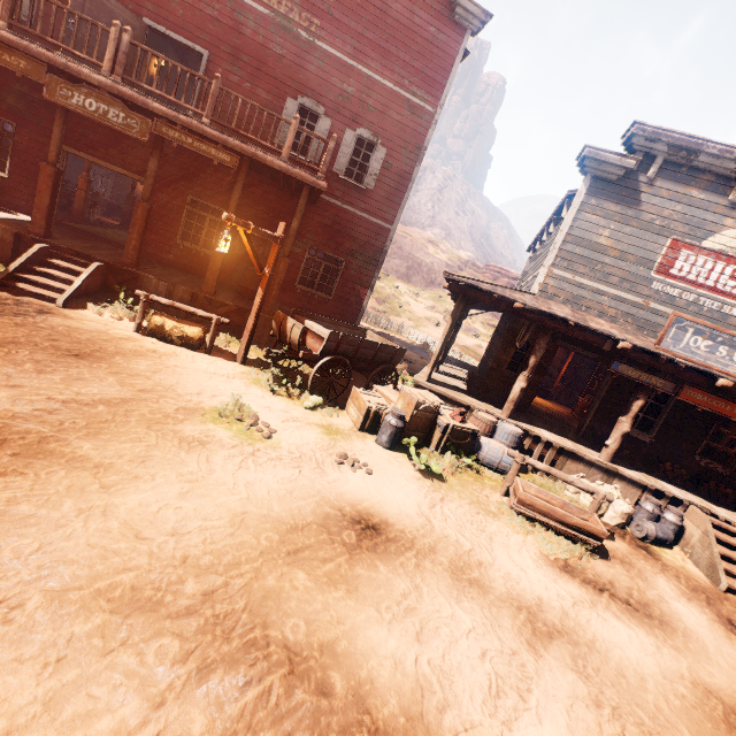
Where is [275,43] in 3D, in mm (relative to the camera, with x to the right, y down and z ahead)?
(-2785, -9773, 11070)

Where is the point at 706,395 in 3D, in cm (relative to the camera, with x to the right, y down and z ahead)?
(737, 59, 801)

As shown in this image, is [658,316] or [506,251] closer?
[658,316]

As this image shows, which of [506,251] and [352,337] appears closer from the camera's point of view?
[352,337]

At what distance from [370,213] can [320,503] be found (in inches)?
435

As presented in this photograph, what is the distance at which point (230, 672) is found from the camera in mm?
2576

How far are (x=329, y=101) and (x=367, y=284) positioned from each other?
590 cm

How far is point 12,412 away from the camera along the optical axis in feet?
13.9

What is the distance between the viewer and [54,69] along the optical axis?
824 centimetres

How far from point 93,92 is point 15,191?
523 centimetres

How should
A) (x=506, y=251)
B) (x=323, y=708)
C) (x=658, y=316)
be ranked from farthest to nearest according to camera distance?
(x=506, y=251), (x=658, y=316), (x=323, y=708)

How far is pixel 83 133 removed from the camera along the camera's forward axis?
10.7 meters

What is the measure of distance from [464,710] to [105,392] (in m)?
5.72

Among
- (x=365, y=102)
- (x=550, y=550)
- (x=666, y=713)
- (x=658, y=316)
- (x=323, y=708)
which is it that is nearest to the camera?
(x=323, y=708)

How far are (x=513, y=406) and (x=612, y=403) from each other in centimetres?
334

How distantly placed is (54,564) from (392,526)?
11.5 feet

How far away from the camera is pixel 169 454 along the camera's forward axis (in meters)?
4.56

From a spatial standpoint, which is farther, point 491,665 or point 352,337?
point 352,337

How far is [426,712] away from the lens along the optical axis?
2.82 meters

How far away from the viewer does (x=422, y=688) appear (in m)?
2.99

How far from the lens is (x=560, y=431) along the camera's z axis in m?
10.2

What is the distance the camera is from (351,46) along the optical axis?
11.5 meters

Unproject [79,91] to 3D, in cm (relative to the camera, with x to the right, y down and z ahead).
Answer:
(-624, -599, 797)
